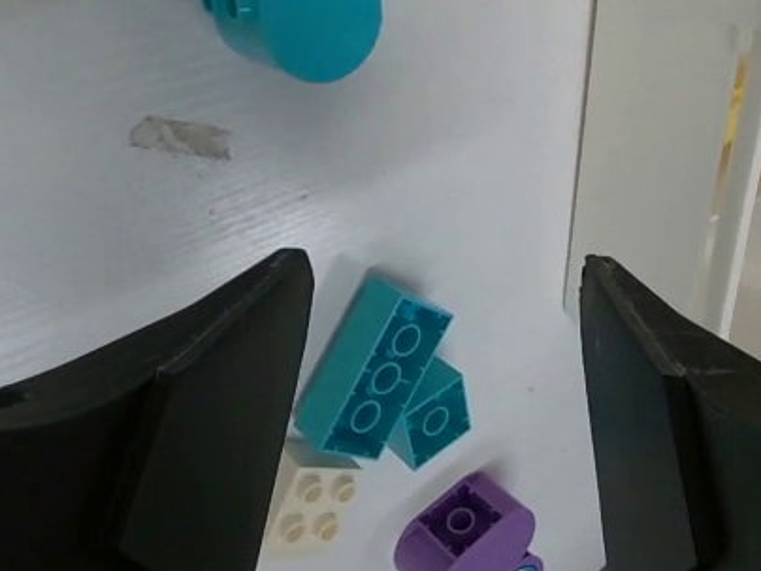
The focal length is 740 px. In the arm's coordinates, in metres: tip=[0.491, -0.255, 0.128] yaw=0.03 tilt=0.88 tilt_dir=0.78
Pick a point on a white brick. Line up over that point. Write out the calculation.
White brick: pixel (321, 505)
Spot straight below the gripper: (208, 153)
Offset right in the picture ≈ 0.022 m
Offset up in the picture ≈ -0.140 m
Picture right, in the arm's axes = (cos(yaw), sin(yaw)) = (cos(0.03), sin(0.03)) = (1.000, 0.030)
Picture up, in the arm's axes = (-sin(yaw), cos(yaw)) = (-0.030, 1.000)
Move = offset right × picture right + offset up × picture up = 0.022 × (1.000, 0.030) + (-0.140) × (-0.030, 1.000) = (0.026, -0.139) m
Goal = tip + move = (0.491, -0.255) + (0.026, -0.139) = (0.517, -0.394) m
Length of the move = √(0.026² + (-0.139)²) = 0.141 m
Lined up to begin with (within 0.02 m)? 0.141 ≥ 0.02, so no
